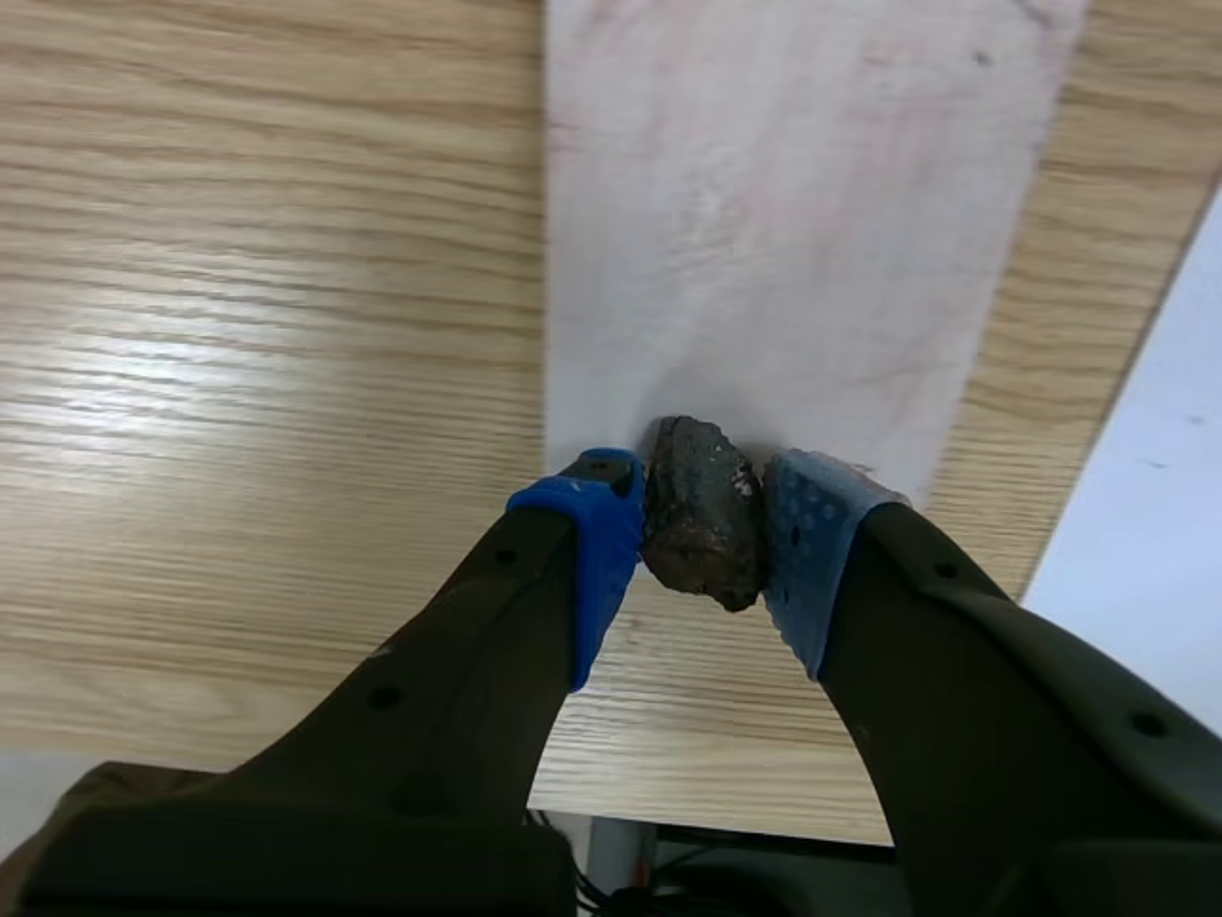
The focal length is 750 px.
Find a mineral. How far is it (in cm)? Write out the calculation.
Location: (701, 501)
Edge pixels: (646, 514), (762, 514)
Apparent size = 762 - 646 = 116 px
Actual size ≈ 2.0 cm
Depth = focal length * actual size / apparent size = 750 * 2.0 / 116 = 12.9 cm
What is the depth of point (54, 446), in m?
0.137
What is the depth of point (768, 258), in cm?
10.7
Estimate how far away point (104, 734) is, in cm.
18.2
